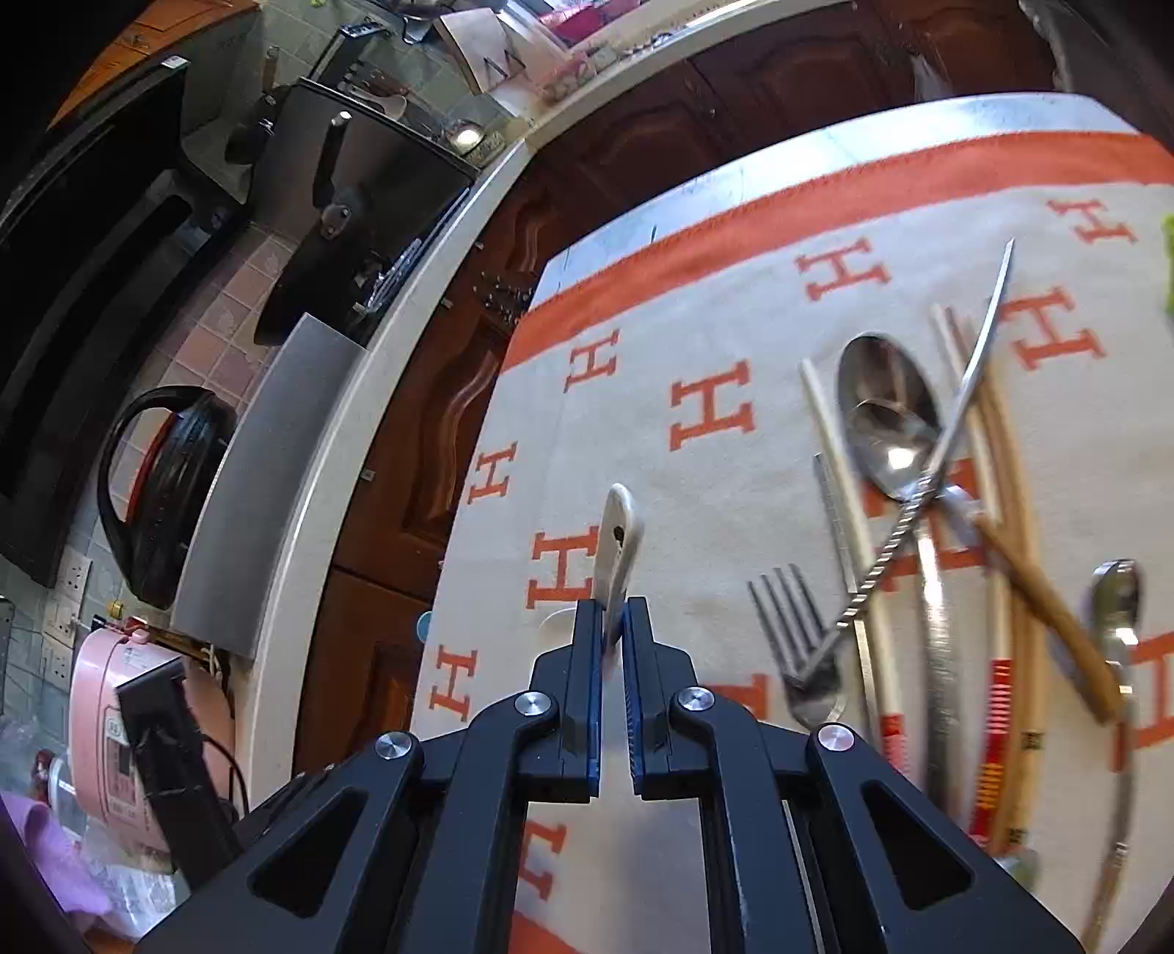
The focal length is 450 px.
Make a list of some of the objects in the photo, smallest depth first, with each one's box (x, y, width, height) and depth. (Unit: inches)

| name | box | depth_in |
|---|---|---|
| wooden chopstick | [800, 359, 109, 416] | 4.2 |
| metal spoon | [852, 397, 270, 326] | 5.5 |
| metal fork | [747, 564, 99, 166] | 5.7 |
| metal spoon | [837, 335, 126, 485] | 6.0 |

